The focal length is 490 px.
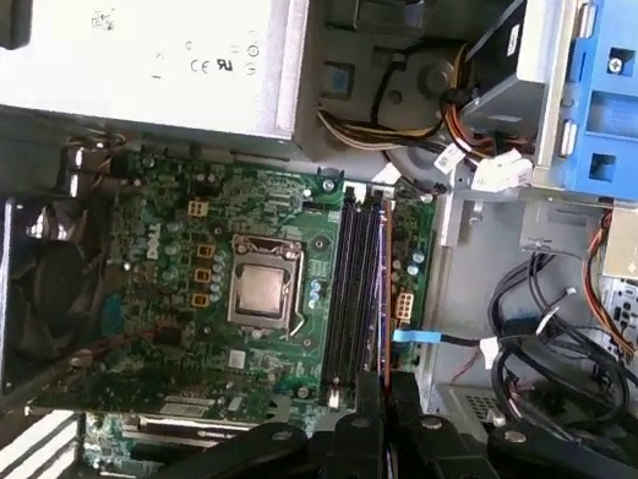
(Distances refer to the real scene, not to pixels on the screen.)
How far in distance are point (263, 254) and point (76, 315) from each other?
12.6cm

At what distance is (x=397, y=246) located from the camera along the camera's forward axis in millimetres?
346

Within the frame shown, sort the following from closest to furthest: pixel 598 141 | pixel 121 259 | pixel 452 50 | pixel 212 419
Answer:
1. pixel 598 141
2. pixel 212 419
3. pixel 452 50
4. pixel 121 259

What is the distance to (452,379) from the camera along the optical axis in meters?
0.379

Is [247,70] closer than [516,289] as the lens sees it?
Yes

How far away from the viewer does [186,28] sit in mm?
208

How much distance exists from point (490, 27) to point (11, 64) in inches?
9.71

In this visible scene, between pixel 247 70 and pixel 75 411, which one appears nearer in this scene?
pixel 247 70

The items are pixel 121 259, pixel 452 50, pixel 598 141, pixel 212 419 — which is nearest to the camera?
pixel 598 141

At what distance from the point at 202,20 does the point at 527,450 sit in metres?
0.198

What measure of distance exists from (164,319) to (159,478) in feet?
0.952

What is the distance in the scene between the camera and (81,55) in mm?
211

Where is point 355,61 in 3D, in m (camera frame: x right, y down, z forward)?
(0.027, -0.129, 0.351)

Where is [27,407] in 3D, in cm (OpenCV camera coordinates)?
(-18.0, 10.4, 30.7)

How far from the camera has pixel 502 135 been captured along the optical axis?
33.2 centimetres

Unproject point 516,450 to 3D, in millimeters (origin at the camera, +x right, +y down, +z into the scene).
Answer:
(41, 44, 99)

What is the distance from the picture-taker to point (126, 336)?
37.1 centimetres

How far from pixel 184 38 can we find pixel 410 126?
0.630 feet

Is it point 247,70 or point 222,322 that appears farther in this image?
point 222,322

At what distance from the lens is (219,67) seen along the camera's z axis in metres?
0.208

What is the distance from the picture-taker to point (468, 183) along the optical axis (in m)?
0.351

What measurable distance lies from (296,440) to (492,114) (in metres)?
0.234

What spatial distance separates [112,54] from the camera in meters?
0.210
